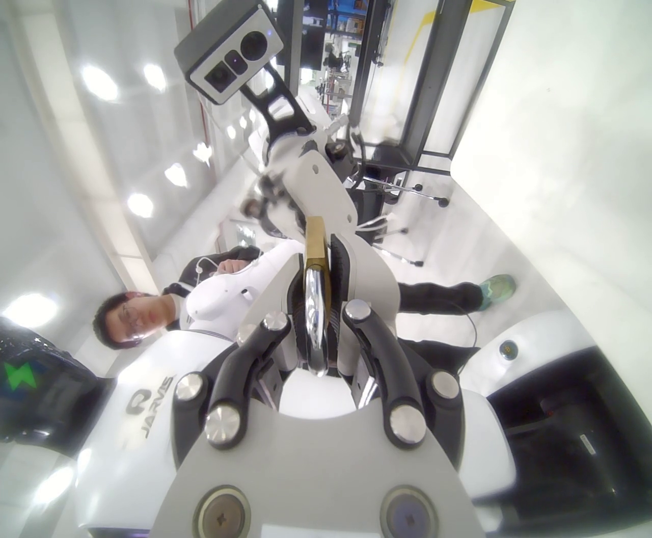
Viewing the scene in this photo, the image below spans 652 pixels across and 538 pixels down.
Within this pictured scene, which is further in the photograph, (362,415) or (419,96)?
(419,96)

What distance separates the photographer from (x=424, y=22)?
2.346m

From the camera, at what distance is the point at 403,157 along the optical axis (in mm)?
1404

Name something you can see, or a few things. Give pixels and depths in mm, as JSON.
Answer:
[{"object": "lock", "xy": [316, 230], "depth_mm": 119}]

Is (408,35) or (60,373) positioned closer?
(60,373)

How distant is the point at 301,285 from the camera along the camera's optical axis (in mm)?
105

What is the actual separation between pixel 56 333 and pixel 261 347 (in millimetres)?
3930

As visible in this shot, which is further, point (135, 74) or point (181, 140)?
point (181, 140)

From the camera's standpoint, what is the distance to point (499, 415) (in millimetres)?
635

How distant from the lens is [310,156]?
5.64 inches

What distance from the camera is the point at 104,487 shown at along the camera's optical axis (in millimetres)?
243

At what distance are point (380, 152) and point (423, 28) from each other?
6.786 feet

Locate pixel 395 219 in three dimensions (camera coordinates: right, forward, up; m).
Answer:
(0.746, 2.542, 0.421)

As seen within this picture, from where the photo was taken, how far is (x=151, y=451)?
261mm

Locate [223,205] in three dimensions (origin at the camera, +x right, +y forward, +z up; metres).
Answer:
(-1.929, 4.670, 1.042)

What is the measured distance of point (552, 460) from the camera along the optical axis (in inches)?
19.85

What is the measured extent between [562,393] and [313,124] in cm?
78.8

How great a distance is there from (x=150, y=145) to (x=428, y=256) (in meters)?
4.031
